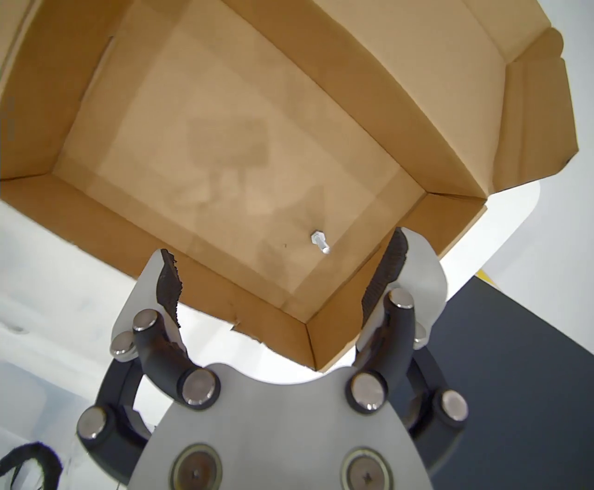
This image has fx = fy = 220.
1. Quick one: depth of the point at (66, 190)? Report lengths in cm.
19.1 centimeters
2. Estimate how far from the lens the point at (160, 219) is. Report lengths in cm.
21.6 centimeters
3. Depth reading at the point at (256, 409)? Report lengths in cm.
5.4 centimeters
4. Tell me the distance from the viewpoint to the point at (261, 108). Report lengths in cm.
19.0 centimeters
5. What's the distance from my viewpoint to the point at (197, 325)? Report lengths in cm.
26.7 centimeters
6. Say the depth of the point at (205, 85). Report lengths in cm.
18.2 centimeters
